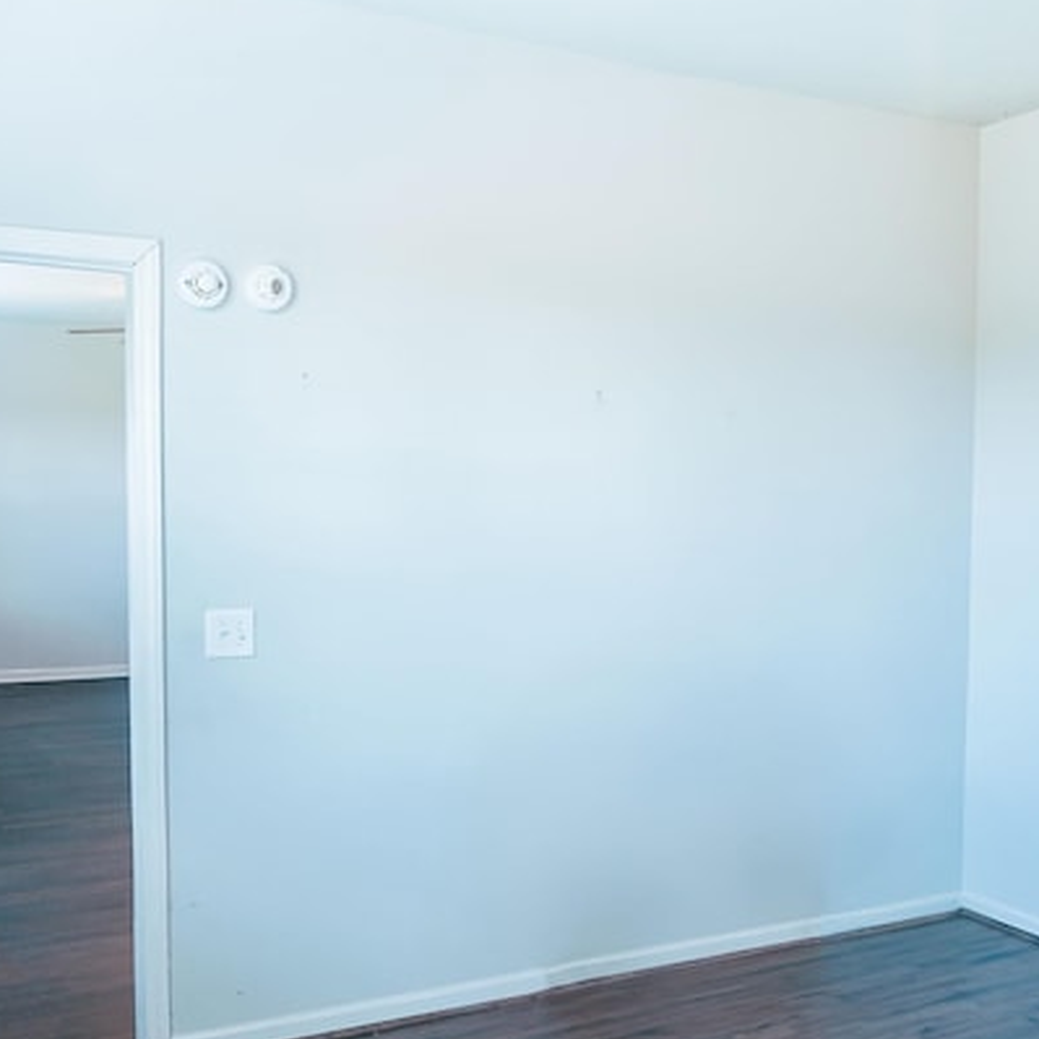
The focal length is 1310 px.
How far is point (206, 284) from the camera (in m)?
3.232
